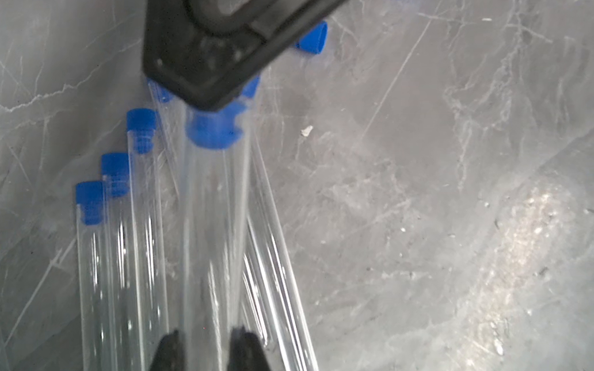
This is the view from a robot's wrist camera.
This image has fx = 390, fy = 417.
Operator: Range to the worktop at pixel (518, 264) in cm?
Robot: It's roughly 19.1 cm from the lens.
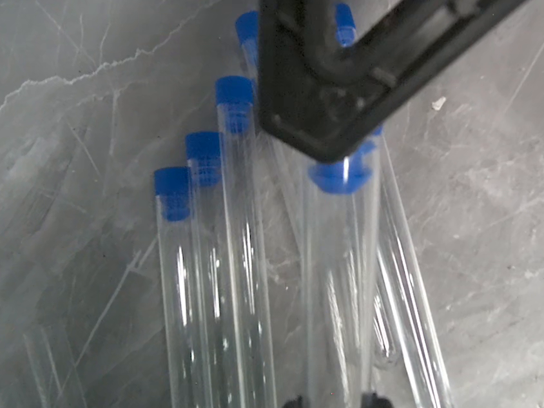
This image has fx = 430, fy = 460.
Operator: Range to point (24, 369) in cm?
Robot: It's roughly 22.3 cm from the lens.
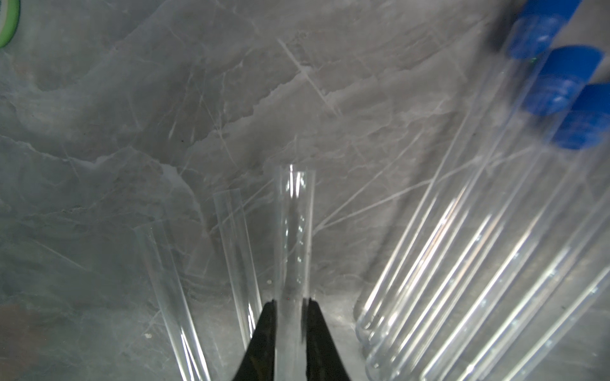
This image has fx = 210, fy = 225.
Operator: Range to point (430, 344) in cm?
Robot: It's roughly 10.9 cm from the lens.
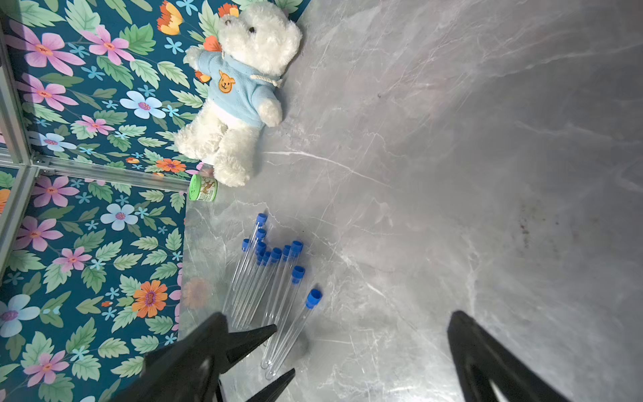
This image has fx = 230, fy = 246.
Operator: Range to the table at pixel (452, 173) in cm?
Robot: It's roughly 19.0 cm from the lens.
